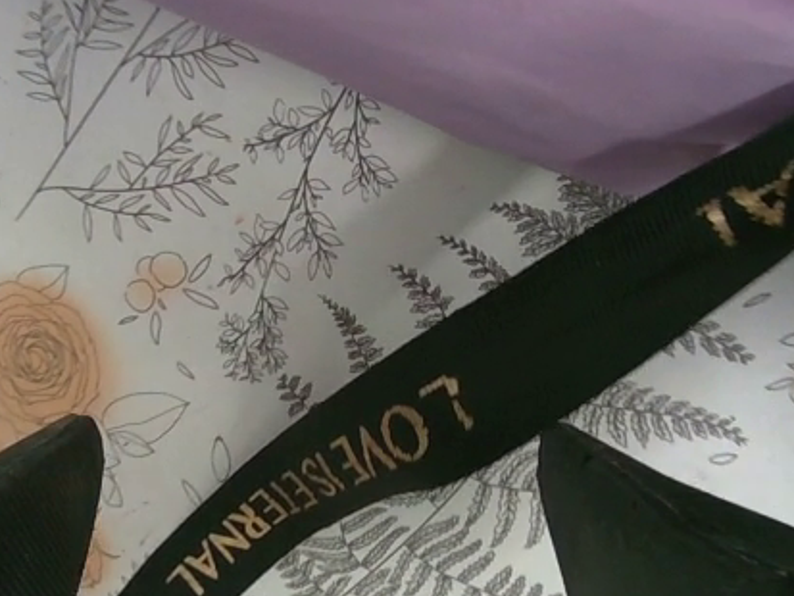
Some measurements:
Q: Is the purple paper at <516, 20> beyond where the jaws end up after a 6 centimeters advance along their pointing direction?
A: no
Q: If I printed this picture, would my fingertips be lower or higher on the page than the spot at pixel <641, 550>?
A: higher
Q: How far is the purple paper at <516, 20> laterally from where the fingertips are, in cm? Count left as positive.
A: -3
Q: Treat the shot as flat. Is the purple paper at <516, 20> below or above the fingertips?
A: above
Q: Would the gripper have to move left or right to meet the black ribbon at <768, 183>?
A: right
